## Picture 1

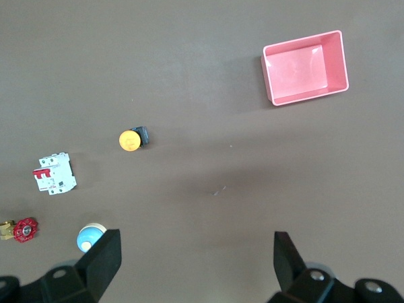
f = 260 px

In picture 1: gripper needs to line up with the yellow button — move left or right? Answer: Left
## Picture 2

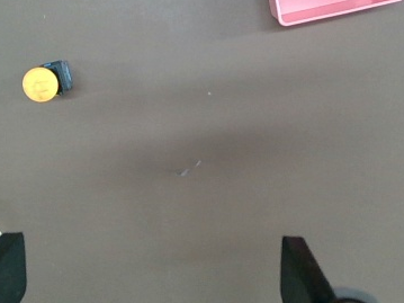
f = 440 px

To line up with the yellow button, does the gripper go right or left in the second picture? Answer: Left
